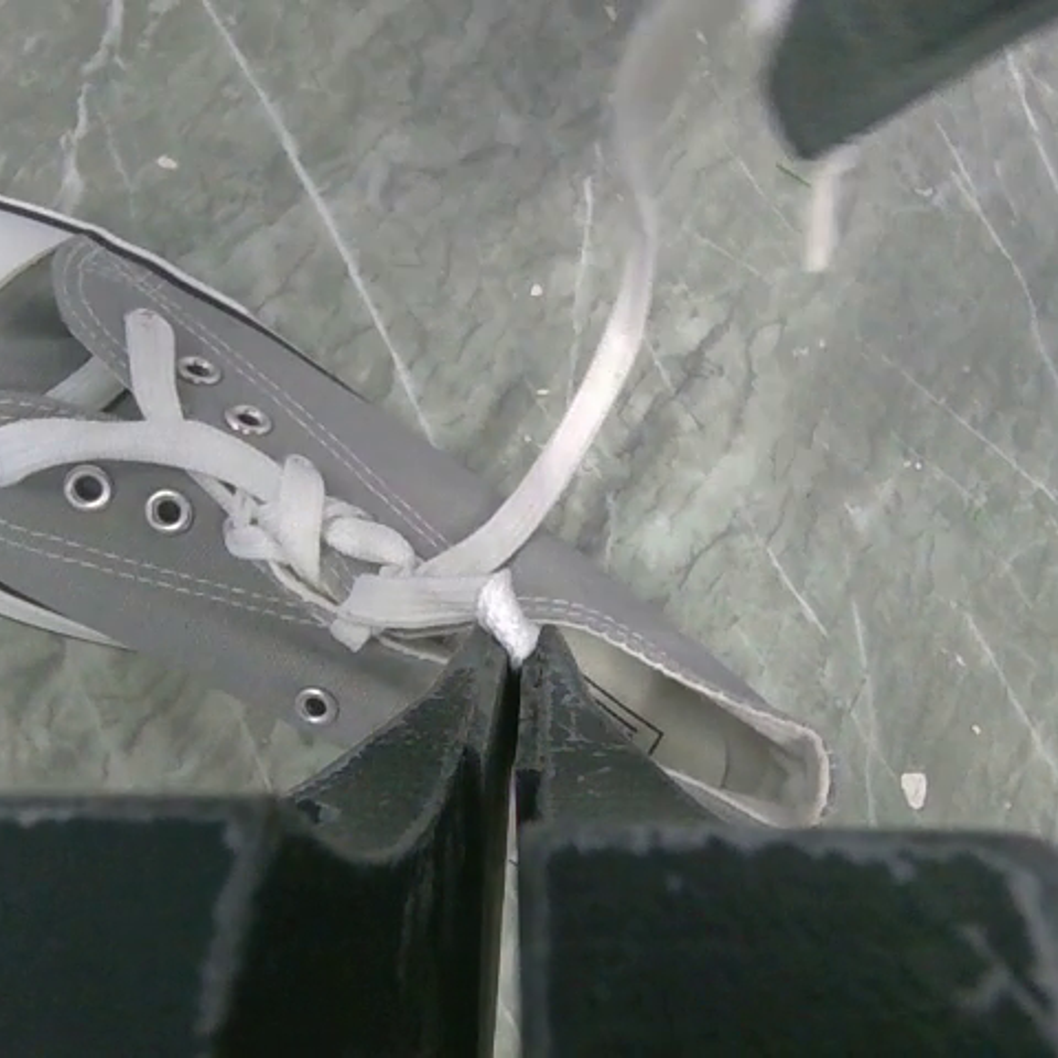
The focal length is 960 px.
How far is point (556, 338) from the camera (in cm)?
28.1
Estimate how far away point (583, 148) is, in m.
0.30
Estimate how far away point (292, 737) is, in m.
0.23
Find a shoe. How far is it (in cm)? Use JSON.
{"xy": [29, 413], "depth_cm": 18.7}
